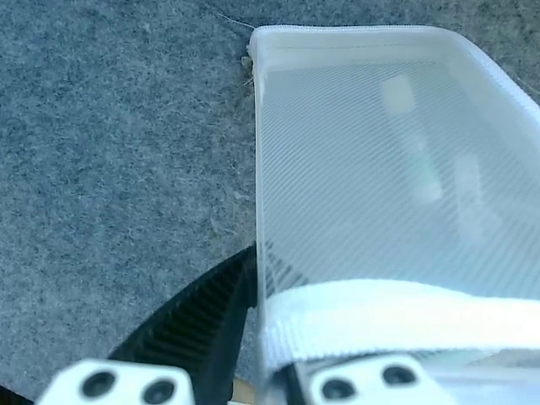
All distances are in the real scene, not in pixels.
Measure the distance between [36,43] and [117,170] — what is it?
0.348 ft

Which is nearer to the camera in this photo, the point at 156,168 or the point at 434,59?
the point at 434,59

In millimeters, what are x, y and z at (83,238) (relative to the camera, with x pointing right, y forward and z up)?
(-143, 293, -29)

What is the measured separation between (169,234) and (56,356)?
0.13 m

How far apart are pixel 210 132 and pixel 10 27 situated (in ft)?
0.53

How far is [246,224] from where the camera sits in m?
0.29

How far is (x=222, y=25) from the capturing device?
27.0 centimetres

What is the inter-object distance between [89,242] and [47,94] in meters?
0.11

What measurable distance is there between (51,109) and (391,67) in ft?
0.79

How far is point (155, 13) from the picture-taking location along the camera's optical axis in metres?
0.27

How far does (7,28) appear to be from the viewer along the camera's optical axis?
273mm

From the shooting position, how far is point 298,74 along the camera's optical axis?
231mm

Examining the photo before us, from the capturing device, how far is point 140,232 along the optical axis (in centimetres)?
29.2

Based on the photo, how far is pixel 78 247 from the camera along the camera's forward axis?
0.29 meters

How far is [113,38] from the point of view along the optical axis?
0.901 ft

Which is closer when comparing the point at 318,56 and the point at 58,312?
the point at 318,56

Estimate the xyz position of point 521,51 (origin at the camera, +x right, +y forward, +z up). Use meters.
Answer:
(0.166, 0.253, 0.100)

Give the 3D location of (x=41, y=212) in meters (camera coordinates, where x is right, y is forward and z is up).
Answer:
(-0.173, 0.290, -0.008)

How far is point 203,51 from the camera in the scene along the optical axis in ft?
0.90

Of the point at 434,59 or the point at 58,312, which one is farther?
the point at 58,312

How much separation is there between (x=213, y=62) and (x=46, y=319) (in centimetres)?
23.5
